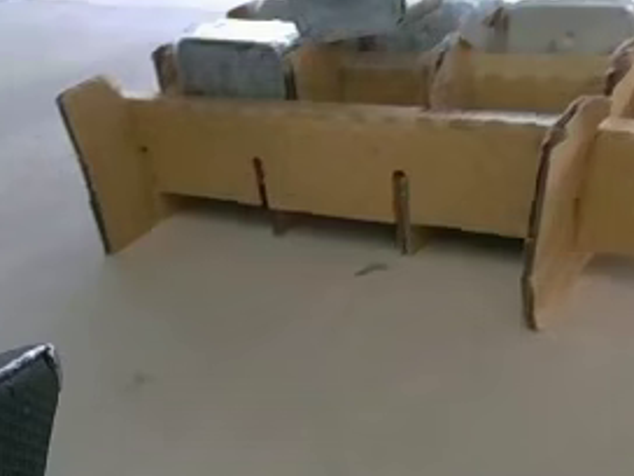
* **pixel 367,353 camera range (centimeters):** 20.9
* **pixel 297,327 z-depth (centimeters):** 22.3
* **viewer distance to pixel 567,124 (centimeters):** 19.9
* **pixel 134,369 range from camera (centimeters):** 21.7
* **depth reading for pixel 567,206 (centimeters):** 21.0
* **viewer distance to pixel 502,339 (centimeters):** 20.6
* **depth reading for pixel 551,253 (centimeters):** 20.9
